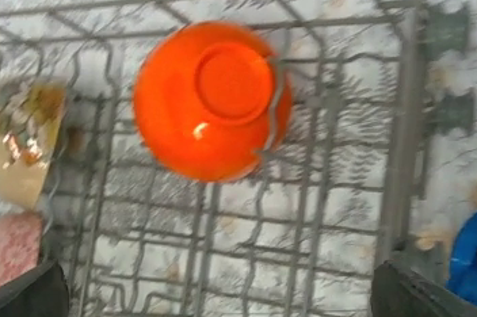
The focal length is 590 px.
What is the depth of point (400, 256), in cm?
29.2
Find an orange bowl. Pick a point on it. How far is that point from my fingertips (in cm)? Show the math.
Where the fingertips would meet: pixel (217, 272), depth ≈ 14.9 cm
Orange bowl: pixel (205, 81), depth ≈ 35.7 cm
Ahead = object depth − fingertip depth = 35.7 − 14.9 = 20.8 cm
Right of the fingertips ≈ -0.9 cm
Down from the fingertips ≈ -9.0 cm
Distance = √(ahead² + right² + down²) = √(20.8² + (-0.9)² + (-9.0)²) = 22.7 cm
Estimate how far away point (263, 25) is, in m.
0.418
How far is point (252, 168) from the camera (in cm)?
40.0
